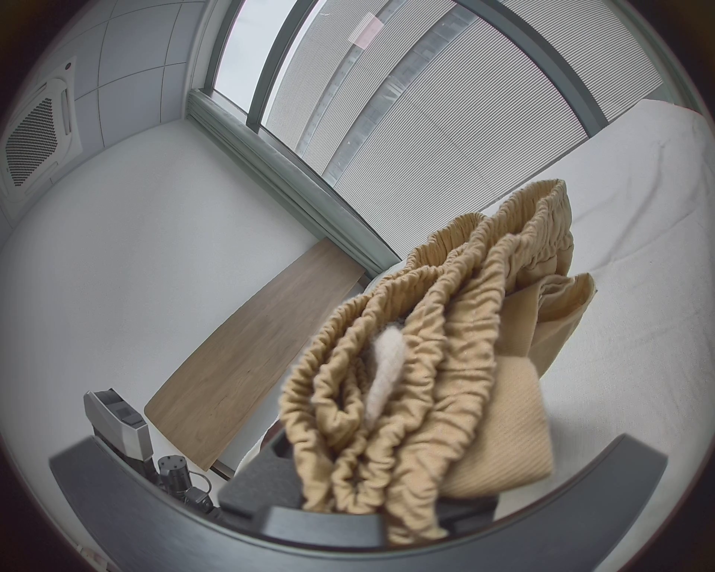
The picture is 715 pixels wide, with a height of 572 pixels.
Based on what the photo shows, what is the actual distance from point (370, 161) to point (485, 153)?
0.63 m

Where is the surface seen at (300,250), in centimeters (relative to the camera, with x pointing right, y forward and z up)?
(-40.2, 133.7, 26.5)

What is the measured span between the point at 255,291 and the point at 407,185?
1072mm

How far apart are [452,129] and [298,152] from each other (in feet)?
3.44

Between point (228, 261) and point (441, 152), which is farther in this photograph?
point (228, 261)

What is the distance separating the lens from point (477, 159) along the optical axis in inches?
29.09

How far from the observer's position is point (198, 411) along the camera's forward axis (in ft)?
1.99

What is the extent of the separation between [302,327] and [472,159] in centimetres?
124.6

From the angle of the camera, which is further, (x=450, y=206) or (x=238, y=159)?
(x=238, y=159)

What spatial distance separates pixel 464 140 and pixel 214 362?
1.59 metres

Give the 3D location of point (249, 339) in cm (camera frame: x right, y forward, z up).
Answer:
(-53.4, 86.8, -25.8)

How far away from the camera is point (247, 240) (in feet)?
3.71

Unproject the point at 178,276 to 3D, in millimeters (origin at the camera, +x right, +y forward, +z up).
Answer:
(-978, 824, 60)

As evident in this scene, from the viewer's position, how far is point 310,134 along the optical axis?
1.08m

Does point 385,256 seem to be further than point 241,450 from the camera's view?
Yes

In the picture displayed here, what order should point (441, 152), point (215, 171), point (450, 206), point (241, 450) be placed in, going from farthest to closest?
point (215, 171) → point (450, 206) → point (441, 152) → point (241, 450)

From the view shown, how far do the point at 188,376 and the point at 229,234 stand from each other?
85.5 cm

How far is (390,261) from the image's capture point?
1.29 metres

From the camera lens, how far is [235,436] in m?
0.64

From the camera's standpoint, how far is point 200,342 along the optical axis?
787mm

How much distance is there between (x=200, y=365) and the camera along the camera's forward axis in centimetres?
69.9

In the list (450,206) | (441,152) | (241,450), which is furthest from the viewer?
(450,206)

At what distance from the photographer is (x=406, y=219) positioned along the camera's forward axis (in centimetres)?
113.7
